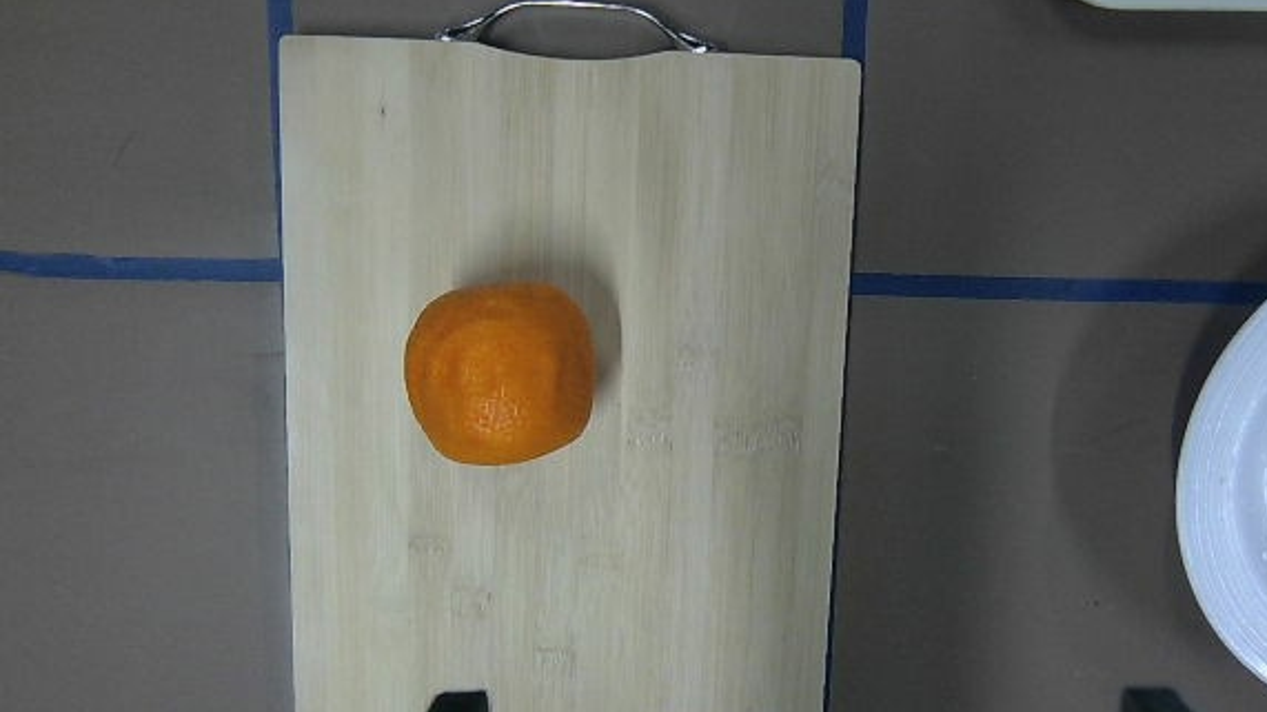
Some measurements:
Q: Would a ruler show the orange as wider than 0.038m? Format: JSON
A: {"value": true}
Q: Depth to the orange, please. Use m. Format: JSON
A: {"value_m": 0.380}
